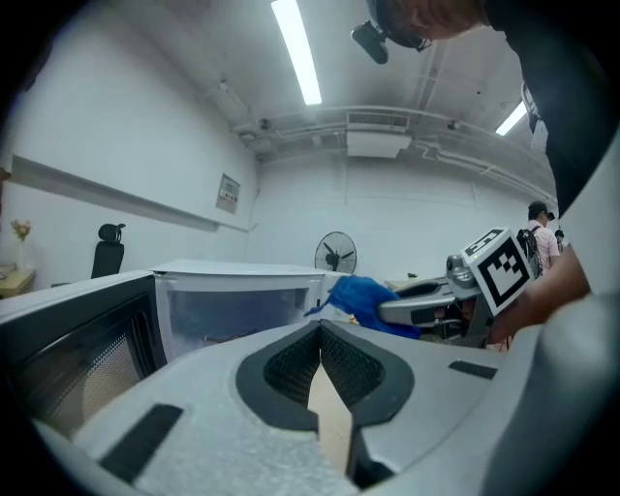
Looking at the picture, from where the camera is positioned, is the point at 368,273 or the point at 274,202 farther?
the point at 274,202

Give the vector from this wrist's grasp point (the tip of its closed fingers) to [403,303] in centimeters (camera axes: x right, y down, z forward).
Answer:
(9.6, 1.2, 4.2)

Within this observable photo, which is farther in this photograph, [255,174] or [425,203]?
[255,174]

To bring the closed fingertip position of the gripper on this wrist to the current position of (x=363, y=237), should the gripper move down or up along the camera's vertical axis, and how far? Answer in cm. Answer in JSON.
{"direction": "up", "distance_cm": 22.1}

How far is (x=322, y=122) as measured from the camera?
6.359 feet

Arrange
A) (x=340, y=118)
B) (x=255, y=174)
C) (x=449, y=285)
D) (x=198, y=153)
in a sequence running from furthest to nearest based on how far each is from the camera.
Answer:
(x=255, y=174) > (x=340, y=118) > (x=198, y=153) > (x=449, y=285)

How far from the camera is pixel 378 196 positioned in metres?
2.293

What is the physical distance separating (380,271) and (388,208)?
3.440 feet

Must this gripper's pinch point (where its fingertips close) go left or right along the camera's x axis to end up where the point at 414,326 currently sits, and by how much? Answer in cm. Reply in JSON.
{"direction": "right", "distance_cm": 11.5}

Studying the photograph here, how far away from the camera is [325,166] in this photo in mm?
2509

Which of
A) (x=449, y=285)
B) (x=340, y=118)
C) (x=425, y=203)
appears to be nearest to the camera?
(x=449, y=285)

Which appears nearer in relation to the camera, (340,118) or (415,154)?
(340,118)

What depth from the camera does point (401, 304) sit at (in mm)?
153

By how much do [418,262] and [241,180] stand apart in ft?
10.861

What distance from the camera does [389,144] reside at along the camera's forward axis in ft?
6.092

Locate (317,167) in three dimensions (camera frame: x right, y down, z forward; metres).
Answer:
(0.038, -1.521, 2.541)

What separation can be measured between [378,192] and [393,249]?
3.269 feet

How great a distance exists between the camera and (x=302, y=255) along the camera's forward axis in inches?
96.61

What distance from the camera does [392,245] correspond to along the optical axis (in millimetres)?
2191

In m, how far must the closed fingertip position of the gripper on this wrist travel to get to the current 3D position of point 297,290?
0.264

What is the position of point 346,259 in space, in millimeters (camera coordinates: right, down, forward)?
(457, 161, 2120)

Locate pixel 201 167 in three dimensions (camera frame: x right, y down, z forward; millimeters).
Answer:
(-1523, -1094, 1539)

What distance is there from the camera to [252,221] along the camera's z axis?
270.5cm

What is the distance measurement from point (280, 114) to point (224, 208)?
165.0 centimetres

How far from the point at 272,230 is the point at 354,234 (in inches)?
56.44

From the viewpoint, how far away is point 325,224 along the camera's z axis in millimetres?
2427

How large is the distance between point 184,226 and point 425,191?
373.7 centimetres
